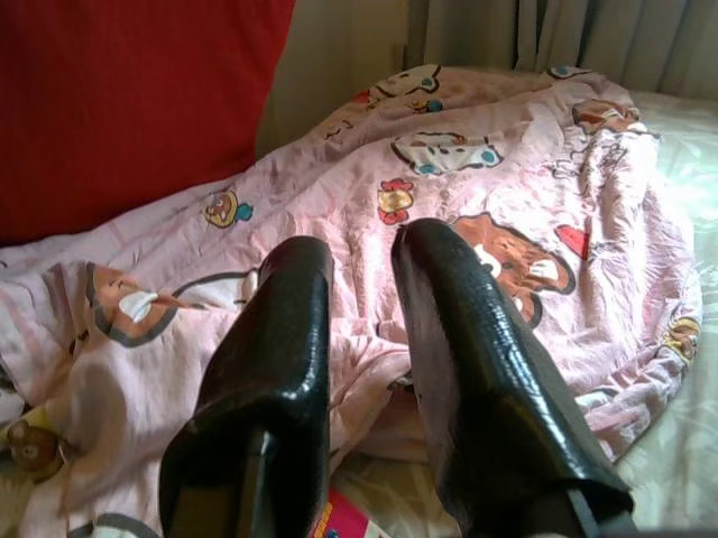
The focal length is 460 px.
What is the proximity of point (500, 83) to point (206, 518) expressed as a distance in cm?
117.7

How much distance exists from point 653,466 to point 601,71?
3.672ft

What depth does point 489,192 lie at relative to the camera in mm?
756

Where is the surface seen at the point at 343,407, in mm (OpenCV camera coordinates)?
(-11, 124, 395)

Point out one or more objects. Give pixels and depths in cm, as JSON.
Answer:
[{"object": "pink cartoon-print blanket", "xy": [471, 214], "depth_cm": 70.3}, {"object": "red pillow", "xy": [125, 101], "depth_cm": 54.5}]

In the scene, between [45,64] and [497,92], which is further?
[497,92]

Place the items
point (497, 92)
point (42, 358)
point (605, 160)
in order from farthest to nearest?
point (497, 92) > point (605, 160) > point (42, 358)

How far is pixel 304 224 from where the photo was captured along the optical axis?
0.687 metres

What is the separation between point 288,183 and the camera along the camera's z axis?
2.566 feet

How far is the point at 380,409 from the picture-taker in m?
0.387

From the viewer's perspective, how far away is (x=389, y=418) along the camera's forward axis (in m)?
0.411

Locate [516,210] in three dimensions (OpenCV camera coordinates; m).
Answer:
(0.257, -0.089, 0.716)

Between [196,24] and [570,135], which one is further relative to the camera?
[570,135]

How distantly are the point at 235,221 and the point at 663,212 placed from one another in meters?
0.660

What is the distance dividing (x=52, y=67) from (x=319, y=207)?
37.8cm

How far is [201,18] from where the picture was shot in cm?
55.9

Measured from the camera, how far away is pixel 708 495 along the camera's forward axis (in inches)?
15.71

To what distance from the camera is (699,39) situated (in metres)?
1.078
